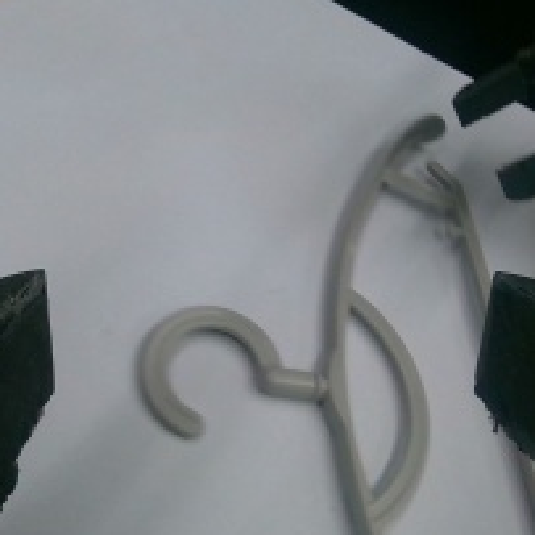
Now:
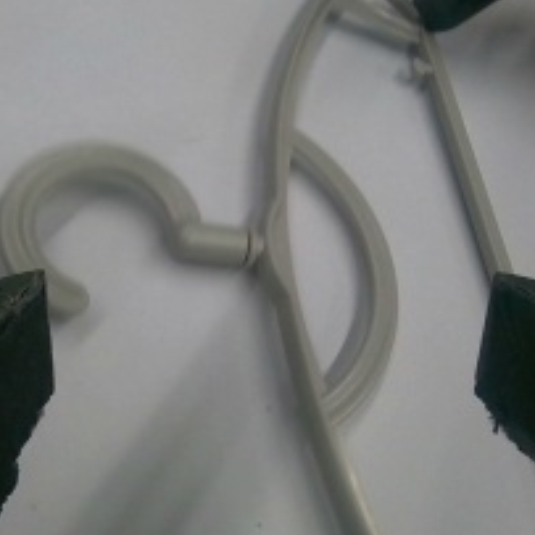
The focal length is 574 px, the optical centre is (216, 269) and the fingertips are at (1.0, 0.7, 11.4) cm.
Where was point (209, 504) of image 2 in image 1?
out of view
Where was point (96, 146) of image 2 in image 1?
[205, 310]
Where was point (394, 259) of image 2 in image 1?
[427, 396]
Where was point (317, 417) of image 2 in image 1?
[365, 520]
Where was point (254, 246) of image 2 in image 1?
[320, 386]
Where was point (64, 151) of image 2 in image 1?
[183, 315]
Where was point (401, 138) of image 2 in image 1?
[437, 293]
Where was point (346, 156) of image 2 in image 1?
[392, 309]
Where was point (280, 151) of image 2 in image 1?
[340, 307]
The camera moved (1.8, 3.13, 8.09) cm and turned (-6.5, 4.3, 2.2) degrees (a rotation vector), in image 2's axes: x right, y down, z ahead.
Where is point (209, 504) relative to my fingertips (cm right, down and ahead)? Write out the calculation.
Same point in image 1: out of view, so can't triangulate
Depth by eye ≈ 16.1 cm
Right of the camera = (x − centre x) × depth / focal length = (209 − 216) × 16.1 / 574 = -0.2 cm
Down from the camera = (y − centre y) × depth / focal length = (504 − 269) × 16.1 / 574 = 6.6 cm
Offset = (right, down, depth) − fingertips = (-0.2, 6.6, 16.1) − (1.0, 0.7, 11.4) = (-1.2, 5.9, 4.7) cm
If I closed now, would that point be between the fingertips? no
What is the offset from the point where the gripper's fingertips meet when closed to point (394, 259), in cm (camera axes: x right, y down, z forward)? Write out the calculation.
Same point in image 1: (427, 396)
Lens distortion: small
With the camera's turn undone = (427, 396) rotated by (6.5, -4.3, -2.2) degrees = (379, 320)
Disparity in y = 320 − 259 = 61 px
Pixels from centre = 320 − 269 = 51 px
Depth = (focal length × move down − pixels from centre × move ahead) / disparity = (574 × 3.13 − 51 × 8.09) / 61 = (1796.62 − 412.59) / 61 = 1384.03 / 61 = 22.7 cm
Right of the camera = (x − centre x) × depth / focal length = (394 − 216) × 22.7 / 574 = 7.0 cm
Down from the camera = (y − centre y) × depth / focal length = (259 − 269) × 22.7 / 574 = -0.4 cm
Offset = (right, down, depth) − fingertips = (7.0, -0.4, 22.7) − (1.0, 0.7, 11.4) = (6.0, -1.1, 11.3) cm
If I closed now, would that point be between the fingertips? no
